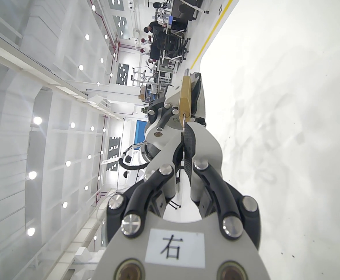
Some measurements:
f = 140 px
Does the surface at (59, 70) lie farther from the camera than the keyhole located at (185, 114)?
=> Yes.
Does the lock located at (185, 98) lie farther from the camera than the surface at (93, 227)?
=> No.
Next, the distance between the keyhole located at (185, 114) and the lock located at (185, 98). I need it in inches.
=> About 0.8in.
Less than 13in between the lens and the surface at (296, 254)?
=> Yes.
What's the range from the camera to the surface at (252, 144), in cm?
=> About 27.0cm.
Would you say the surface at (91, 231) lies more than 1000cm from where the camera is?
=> No.
